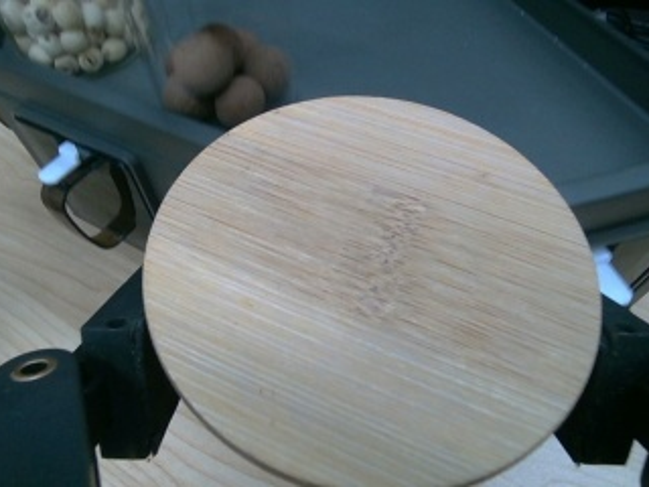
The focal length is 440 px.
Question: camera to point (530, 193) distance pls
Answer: 7.4 centimeters

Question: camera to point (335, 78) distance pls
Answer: 21.7 centimeters

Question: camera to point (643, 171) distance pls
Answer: 15.0 centimeters

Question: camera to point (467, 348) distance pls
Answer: 6.2 centimeters

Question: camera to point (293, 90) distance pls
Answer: 21.1 centimeters

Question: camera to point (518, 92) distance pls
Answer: 20.9 centimeters

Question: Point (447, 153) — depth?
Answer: 7.7 centimeters

